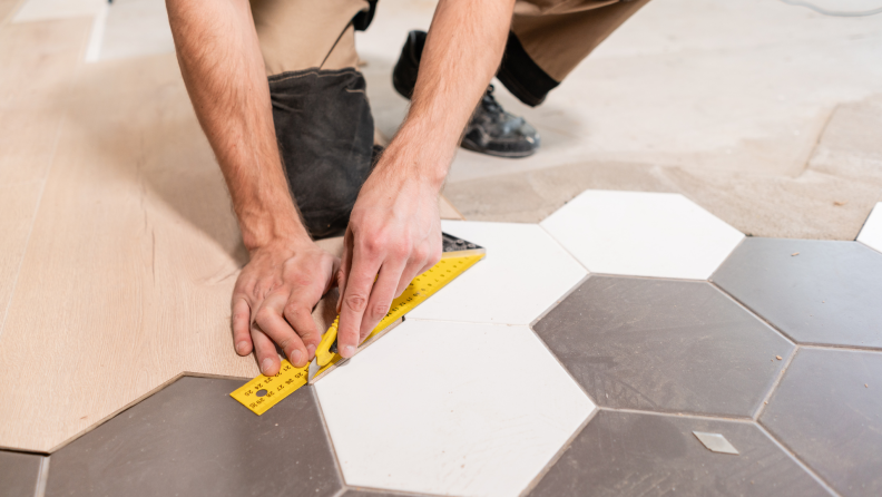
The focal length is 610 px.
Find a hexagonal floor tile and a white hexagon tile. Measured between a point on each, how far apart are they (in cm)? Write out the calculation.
Hexagonal floor tile: at (665, 346), depth: about 58.2 cm
White hexagon tile: at (642, 234), depth: about 74.5 cm
Gap in the image plane: about 11.4 cm
Depth gap = 74.5 - 58.2 = 16.3 cm
Distance = sqrt(gap in the image plane^2 + depth gap^2) = sqrt(11.4^2 + 16.3^2) = 19.9 cm
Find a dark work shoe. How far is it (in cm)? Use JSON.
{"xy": [484, 116], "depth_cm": 99.4}
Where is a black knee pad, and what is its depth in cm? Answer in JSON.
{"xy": [323, 142], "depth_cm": 77.4}
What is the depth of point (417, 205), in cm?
53.8
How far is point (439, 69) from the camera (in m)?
0.627
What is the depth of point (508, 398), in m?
0.536
